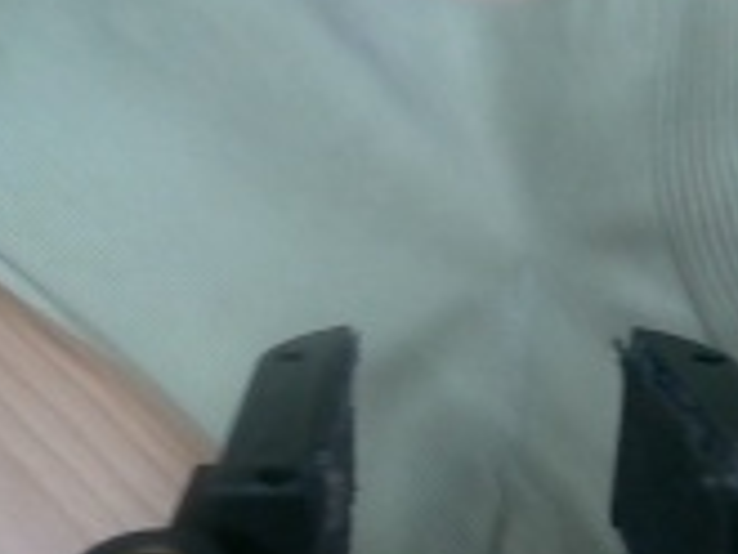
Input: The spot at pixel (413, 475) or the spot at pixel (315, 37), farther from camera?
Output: The spot at pixel (315, 37) is further away.
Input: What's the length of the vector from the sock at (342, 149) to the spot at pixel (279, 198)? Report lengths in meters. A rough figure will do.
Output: 0.01 m
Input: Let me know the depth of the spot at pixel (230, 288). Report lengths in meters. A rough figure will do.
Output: Estimated at 0.12 m.
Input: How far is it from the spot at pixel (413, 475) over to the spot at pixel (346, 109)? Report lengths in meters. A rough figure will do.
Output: About 0.05 m.
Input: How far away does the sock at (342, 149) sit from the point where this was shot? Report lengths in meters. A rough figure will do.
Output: Somewhere near 0.13 m.
